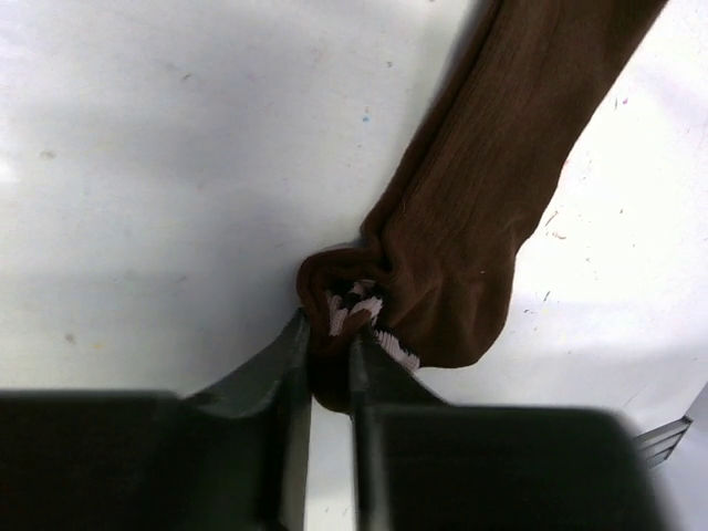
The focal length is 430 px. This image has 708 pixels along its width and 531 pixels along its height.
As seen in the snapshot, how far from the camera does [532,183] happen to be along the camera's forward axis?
0.593ft

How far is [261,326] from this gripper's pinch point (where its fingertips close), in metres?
0.026

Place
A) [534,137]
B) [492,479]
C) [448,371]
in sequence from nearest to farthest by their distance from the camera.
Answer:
[492,479]
[534,137]
[448,371]

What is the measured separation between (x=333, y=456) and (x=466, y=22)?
189 mm

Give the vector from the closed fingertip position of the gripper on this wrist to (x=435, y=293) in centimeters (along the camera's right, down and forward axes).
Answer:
(3.9, -0.7, 2.5)

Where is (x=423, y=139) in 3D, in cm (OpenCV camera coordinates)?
(2.4, -4.4, 14.7)

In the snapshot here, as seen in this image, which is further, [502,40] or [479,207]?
[479,207]

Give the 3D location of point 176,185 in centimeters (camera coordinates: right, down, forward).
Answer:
(-4.7, -2.2, 11.5)

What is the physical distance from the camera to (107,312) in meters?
0.121

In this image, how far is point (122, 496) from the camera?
0.103ft

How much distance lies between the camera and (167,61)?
10.1 cm

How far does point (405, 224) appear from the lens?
15.5cm

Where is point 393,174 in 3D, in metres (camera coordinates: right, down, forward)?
(0.014, -0.032, 0.149)

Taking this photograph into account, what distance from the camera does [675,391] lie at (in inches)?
18.87

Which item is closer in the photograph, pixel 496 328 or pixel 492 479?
pixel 492 479

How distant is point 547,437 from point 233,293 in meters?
0.119

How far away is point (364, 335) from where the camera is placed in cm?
11.7

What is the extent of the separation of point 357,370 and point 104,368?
8.4 cm

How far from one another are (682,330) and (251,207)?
42.9cm

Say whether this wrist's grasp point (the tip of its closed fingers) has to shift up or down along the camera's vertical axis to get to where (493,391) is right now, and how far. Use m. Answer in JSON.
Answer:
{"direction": "down", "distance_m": 0.056}

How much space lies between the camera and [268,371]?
0.297 ft

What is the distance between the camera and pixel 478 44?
140 mm

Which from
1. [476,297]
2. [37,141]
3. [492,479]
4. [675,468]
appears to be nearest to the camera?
[492,479]

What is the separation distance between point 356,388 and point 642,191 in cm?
23.6

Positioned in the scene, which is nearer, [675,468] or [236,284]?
[236,284]

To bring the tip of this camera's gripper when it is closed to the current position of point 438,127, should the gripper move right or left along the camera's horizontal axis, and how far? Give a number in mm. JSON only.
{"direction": "right", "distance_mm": 35}
